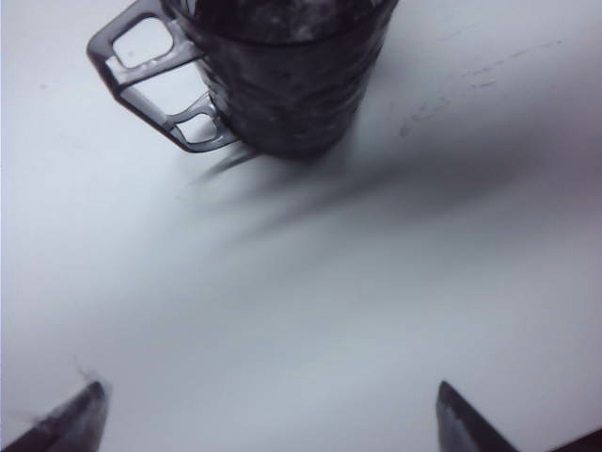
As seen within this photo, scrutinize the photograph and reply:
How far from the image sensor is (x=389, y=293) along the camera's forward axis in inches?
7.88

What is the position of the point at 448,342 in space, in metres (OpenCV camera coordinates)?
(0.064, 0.053, 0.197)

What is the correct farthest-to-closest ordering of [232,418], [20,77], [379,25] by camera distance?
[20,77], [232,418], [379,25]

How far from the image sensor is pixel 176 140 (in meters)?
0.179

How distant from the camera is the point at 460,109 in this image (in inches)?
8.46

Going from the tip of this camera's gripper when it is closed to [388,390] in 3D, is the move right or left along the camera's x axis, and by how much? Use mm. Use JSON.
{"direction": "right", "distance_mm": 45}

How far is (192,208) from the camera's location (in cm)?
20.5

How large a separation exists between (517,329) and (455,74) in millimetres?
128

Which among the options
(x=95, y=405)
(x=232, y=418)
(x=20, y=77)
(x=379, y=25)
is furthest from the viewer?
(x=20, y=77)

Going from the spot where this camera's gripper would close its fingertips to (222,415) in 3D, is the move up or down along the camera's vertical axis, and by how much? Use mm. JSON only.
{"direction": "down", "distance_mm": 46}

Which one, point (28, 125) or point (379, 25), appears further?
point (28, 125)

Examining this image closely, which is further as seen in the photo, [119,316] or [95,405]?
[119,316]

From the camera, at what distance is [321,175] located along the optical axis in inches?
8.20

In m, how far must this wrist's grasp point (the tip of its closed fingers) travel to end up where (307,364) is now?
0.103

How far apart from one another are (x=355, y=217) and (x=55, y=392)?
0.157m

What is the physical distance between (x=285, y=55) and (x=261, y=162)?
0.096 meters

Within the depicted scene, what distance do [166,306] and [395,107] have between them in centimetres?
14.7

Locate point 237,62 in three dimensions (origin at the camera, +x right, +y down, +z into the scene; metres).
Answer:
(-0.021, -0.047, 0.123)

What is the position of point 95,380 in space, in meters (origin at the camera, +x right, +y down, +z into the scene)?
(-0.096, 0.069, 0.192)

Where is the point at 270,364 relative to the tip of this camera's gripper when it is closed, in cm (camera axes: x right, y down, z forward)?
(-0.8, 2.5, 9.9)

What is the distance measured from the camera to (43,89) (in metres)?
0.213

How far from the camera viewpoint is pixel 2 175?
206 millimetres

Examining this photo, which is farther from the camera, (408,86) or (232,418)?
(408,86)

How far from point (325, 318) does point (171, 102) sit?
0.130 meters

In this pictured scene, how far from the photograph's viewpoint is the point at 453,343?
0.647ft

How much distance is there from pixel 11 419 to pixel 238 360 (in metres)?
0.103

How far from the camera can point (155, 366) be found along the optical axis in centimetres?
19.3
